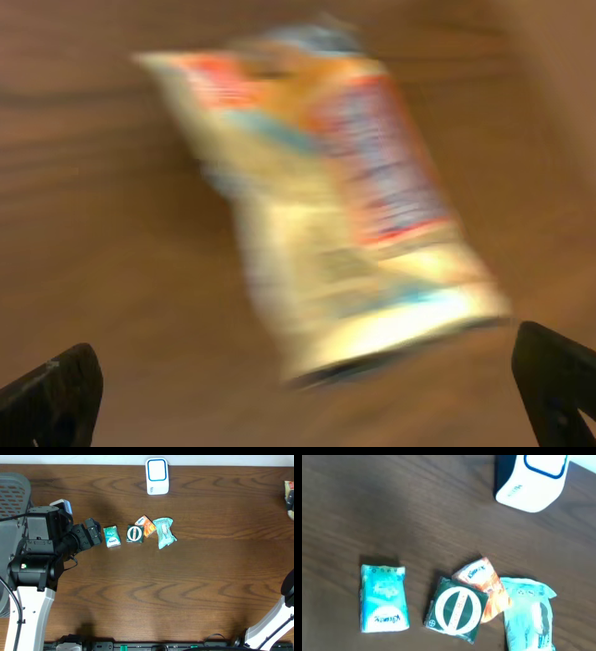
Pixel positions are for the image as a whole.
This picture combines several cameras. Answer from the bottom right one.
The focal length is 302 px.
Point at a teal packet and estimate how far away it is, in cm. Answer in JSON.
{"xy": [384, 597], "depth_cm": 33.1}
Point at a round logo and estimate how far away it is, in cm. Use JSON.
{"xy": [457, 608], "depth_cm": 35.8}
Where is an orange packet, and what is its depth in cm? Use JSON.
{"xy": [479, 578], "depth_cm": 38.8}
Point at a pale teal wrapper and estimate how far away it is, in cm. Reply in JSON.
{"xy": [530, 620], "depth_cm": 38.9}
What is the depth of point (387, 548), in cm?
38.3
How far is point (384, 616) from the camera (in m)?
0.329
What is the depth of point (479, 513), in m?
0.448
